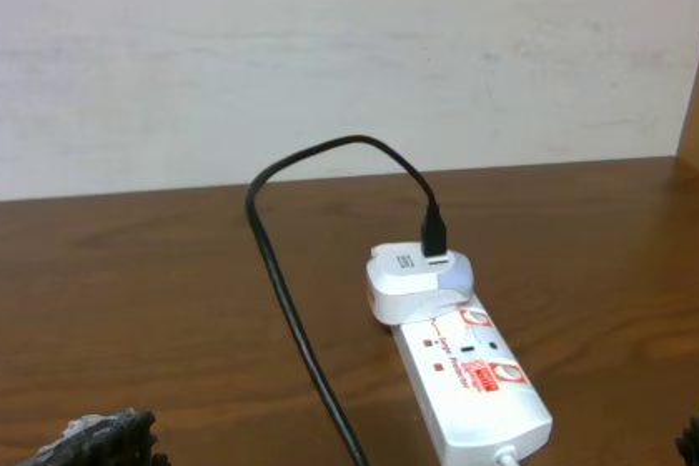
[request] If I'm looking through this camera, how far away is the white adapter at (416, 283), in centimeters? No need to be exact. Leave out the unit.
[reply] 35
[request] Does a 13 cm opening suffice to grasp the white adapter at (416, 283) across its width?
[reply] Yes
